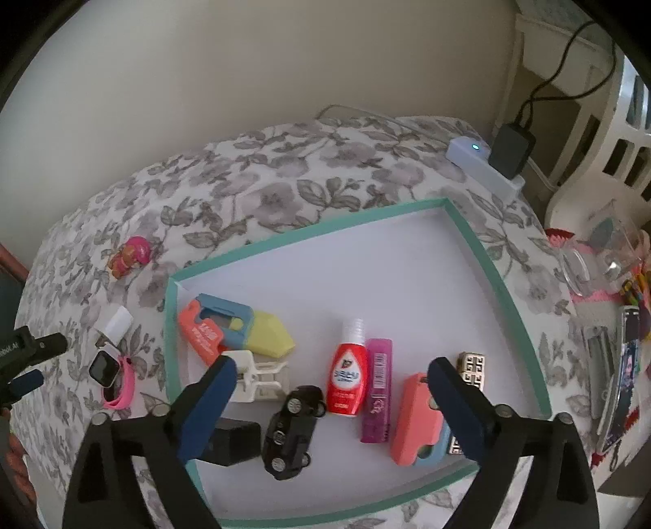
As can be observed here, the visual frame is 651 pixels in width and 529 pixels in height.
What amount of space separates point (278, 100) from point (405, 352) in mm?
447

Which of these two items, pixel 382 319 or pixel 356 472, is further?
pixel 382 319

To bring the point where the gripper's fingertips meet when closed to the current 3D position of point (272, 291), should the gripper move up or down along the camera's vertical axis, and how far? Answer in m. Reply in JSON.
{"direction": "up", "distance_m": 0.032}

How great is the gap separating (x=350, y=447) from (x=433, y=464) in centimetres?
6.4

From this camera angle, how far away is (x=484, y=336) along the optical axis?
18.7 centimetres

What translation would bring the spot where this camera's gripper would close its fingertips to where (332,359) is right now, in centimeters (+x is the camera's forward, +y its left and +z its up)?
(6.4, -0.1, -2.1)

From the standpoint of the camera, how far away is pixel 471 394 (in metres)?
0.075

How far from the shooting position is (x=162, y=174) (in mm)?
360

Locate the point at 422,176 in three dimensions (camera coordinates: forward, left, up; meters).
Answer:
(0.280, -0.117, 0.139)

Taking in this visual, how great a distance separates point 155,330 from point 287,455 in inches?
7.61

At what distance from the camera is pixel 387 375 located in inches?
6.83

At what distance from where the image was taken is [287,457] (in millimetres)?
134

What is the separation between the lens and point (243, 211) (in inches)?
10.91

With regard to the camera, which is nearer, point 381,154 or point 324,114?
point 381,154

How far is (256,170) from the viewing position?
31.3 cm

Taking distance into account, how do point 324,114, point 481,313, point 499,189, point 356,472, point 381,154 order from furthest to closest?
point 324,114 > point 381,154 > point 499,189 > point 481,313 > point 356,472

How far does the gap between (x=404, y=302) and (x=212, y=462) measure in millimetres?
193

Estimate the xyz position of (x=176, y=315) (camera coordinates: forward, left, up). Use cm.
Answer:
(20.8, 14.7, -2.8)

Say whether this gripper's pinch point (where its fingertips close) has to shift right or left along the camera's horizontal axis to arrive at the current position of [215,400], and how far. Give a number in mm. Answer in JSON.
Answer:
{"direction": "left", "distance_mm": 46}

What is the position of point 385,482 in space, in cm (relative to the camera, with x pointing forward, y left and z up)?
(14.5, -4.2, -14.9)

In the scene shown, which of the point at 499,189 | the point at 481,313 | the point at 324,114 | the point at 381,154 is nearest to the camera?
the point at 481,313

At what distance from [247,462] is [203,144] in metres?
0.505

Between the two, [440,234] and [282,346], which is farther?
[440,234]

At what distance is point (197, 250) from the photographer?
26.0 centimetres

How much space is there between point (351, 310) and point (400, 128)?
0.322 m

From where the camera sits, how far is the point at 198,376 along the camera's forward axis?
0.636 ft

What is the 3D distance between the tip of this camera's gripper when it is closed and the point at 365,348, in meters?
0.058
